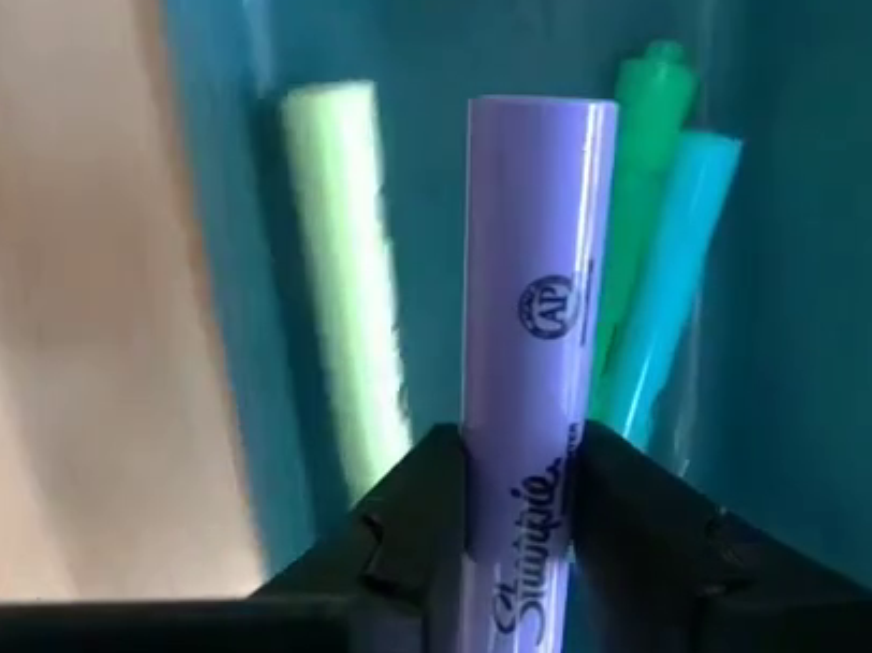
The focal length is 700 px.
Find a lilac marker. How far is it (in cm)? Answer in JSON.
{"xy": [540, 160], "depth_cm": 8.0}
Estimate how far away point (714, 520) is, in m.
0.07
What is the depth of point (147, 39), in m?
0.14
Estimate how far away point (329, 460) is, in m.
0.17
